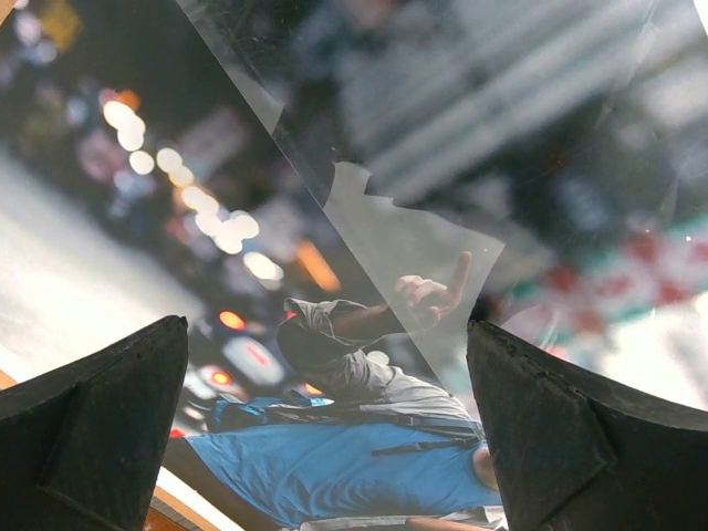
Distance of point x=368, y=65 relative to point x=584, y=101?
Options: 2in | 4in | 15in | 8in

2in

Under 6.2in from the camera, point x=584, y=101?
Options: No | Yes

Yes

If you measured straight from point x=549, y=376 to point x=678, y=31 with a ruler, what would you get?
Options: 3in | 6in | 11in | 1in

3in

Estimate the camera's range to point x=368, y=65.
Options: 4in | 2in

4in

